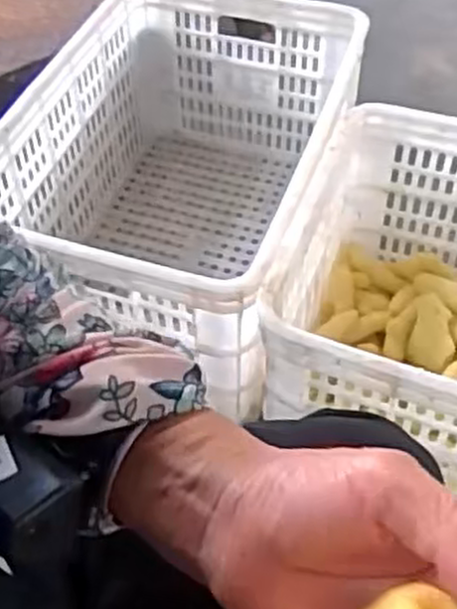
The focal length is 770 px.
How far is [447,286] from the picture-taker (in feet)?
3.06

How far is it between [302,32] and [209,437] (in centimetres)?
85.6

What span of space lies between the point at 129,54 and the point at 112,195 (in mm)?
213

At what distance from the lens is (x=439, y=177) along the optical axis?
91.1 centimetres

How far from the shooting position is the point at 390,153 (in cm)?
90.9

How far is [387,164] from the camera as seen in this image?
922 millimetres

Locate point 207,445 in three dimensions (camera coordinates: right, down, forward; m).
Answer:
(-0.008, 0.052, 0.299)

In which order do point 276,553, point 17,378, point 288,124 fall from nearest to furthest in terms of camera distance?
point 276,553
point 17,378
point 288,124

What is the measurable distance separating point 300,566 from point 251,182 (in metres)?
0.95

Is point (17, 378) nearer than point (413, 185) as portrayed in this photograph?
Yes

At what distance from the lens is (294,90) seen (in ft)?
3.68

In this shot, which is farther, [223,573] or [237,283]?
[237,283]

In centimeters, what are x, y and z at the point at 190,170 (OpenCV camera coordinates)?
(-6.1, -21.5, 120.4)

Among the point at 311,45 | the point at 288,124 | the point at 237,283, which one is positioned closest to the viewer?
the point at 237,283

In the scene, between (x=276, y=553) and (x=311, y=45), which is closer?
(x=276, y=553)

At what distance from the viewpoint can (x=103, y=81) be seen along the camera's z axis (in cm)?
105.4

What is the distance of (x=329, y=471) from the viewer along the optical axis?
0.864 ft

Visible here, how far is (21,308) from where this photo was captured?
0.34m

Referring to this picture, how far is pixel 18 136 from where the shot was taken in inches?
34.70

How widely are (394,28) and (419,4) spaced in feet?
0.39

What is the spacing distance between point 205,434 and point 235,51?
2.971ft

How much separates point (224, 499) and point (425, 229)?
0.76 metres

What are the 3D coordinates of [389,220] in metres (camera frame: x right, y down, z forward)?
(0.206, -0.111, 0.988)
